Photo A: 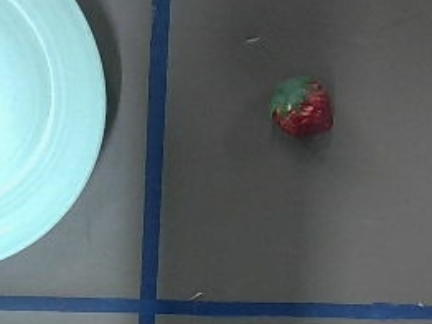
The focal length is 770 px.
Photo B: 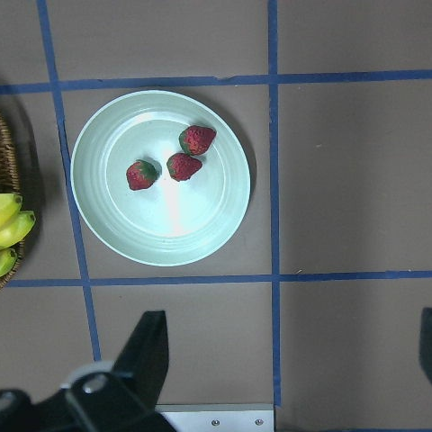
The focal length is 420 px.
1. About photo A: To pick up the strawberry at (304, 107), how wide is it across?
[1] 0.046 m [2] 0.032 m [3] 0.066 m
[2] 0.032 m
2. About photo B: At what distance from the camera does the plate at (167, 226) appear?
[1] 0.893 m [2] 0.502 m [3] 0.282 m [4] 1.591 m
[2] 0.502 m
